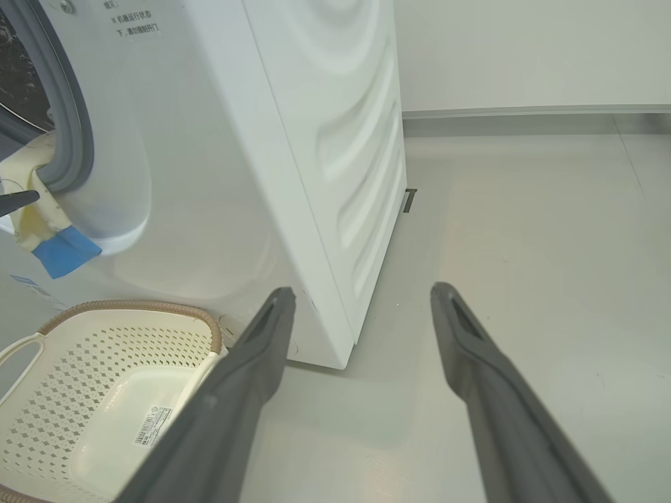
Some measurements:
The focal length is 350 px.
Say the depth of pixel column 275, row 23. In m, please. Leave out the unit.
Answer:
0.244
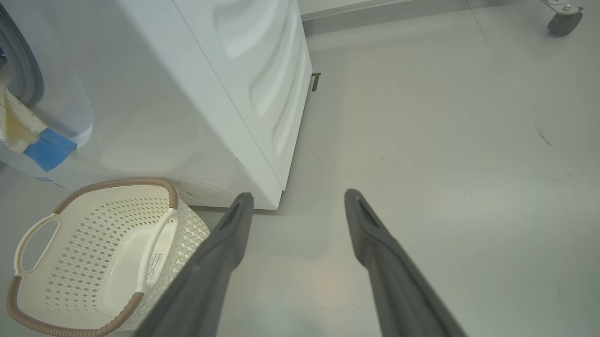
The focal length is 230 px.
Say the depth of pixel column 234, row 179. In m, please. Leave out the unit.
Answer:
0.345
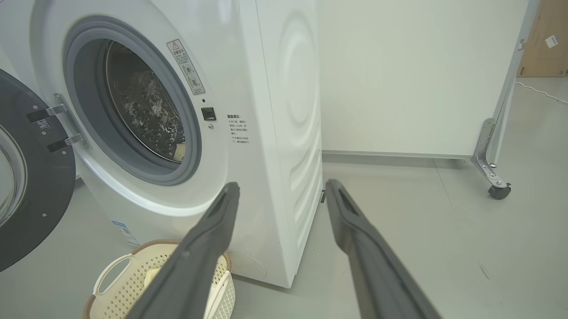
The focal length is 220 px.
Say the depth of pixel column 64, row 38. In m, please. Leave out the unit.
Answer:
0.384
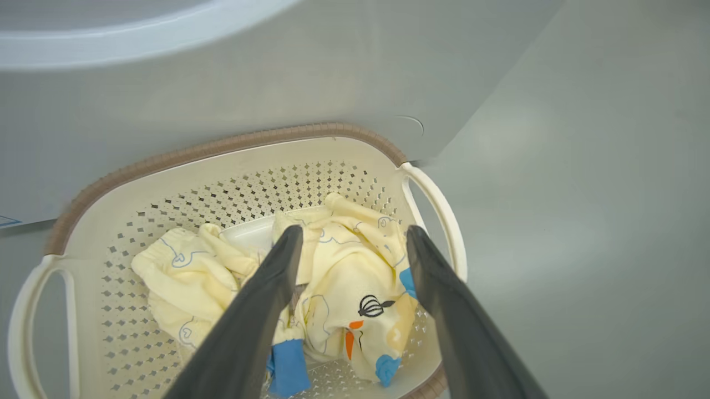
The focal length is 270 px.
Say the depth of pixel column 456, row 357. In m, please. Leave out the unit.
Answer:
0.063
